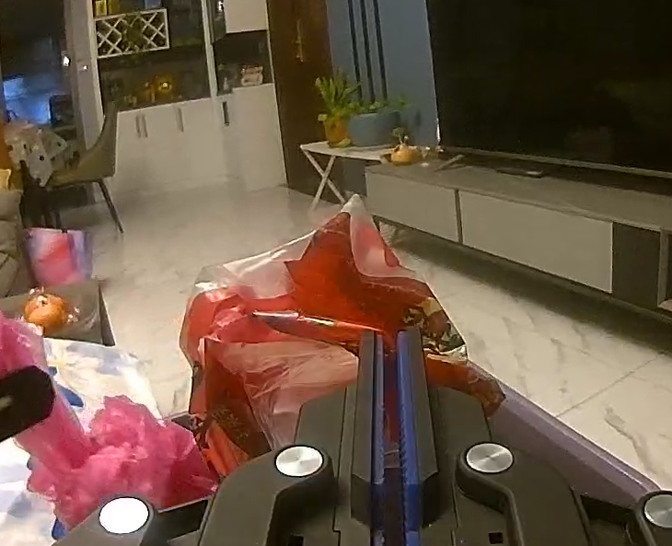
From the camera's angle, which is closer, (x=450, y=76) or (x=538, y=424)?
(x=538, y=424)

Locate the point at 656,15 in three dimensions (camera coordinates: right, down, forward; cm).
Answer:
(83.3, -66.3, 120.5)

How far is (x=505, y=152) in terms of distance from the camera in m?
1.956

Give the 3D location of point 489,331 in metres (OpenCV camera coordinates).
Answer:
(0.454, 0.178, 1.656)

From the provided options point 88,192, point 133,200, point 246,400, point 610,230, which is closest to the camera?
point 246,400

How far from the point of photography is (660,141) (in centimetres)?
133.9

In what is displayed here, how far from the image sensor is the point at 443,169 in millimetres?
2179

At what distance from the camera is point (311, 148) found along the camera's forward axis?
3.185 metres

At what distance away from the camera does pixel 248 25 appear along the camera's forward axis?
14.266ft

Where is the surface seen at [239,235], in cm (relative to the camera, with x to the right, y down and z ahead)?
(-55.3, -21.0, 323.8)

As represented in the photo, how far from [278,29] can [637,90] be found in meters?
3.463

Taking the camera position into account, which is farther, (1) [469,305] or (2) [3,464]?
(1) [469,305]

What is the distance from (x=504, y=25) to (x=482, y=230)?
2.368ft

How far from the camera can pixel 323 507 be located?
0.270ft

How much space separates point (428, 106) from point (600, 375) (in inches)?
66.53

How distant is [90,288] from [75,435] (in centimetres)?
111.4

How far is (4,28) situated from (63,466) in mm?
5407

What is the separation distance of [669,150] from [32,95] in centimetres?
493.8

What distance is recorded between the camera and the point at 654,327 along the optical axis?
1457 millimetres

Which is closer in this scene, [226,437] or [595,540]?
[595,540]

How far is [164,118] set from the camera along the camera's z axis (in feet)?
15.836

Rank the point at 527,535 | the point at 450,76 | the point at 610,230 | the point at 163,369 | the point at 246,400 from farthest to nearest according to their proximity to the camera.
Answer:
the point at 450,76
the point at 163,369
the point at 610,230
the point at 246,400
the point at 527,535

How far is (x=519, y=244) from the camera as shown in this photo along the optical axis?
1641 millimetres
